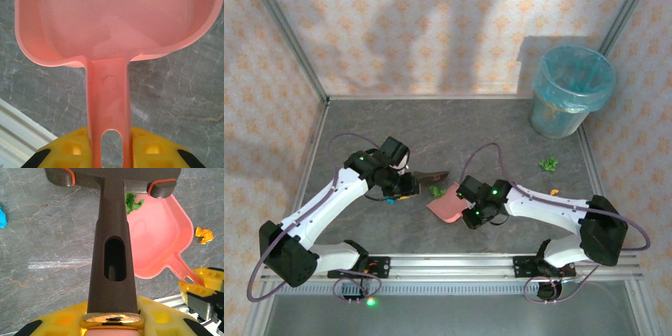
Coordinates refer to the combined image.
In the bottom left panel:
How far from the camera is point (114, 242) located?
0.274ft

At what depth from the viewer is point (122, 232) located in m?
0.085

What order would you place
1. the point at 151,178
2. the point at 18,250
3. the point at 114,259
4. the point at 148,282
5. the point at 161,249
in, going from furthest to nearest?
the point at 148,282
the point at 161,249
the point at 18,250
the point at 151,178
the point at 114,259

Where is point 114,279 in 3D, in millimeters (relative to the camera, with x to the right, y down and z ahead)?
(2, 14, 73)

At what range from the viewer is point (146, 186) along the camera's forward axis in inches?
5.11

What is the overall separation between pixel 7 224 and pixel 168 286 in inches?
13.81

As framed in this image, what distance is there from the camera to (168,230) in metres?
0.266

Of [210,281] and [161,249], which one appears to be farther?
[161,249]

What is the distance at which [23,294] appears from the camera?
0.220 meters

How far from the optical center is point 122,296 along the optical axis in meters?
0.065

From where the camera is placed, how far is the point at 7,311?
219 millimetres

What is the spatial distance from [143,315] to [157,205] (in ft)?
0.740

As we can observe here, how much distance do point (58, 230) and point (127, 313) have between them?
180mm

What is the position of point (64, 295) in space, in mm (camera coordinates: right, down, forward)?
(-83, 79, 247)

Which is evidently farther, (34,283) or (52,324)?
(34,283)

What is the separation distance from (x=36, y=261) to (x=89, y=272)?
0.291 feet

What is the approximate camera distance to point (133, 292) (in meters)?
0.069
